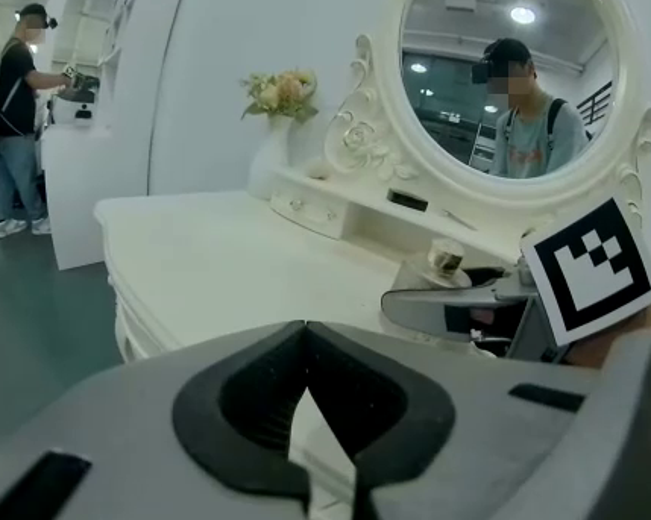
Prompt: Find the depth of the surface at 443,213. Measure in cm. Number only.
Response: 38.8

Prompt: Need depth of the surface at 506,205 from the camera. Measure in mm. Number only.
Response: 334

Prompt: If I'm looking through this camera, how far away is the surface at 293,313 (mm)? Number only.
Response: 221

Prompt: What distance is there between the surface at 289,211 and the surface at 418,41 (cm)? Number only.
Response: 45.4

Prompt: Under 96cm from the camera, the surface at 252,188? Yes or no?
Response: Yes.

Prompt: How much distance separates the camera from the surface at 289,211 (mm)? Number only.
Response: 421

